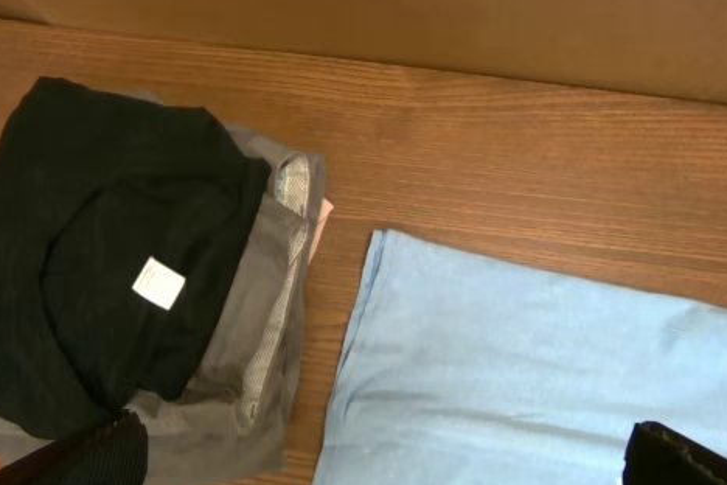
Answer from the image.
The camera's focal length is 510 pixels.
Prompt: If the gripper's fingertips can travel only 5 inches, is the small white tag out of reach? True or false?
Response: true

Prompt: Which sideways direction should the gripper take to line up with the cloth at (104,191)?
Response: left

Prompt: Which way does the small white tag have to go in the picture to reach the cloth at (104,191)? Up or down?
Response: up

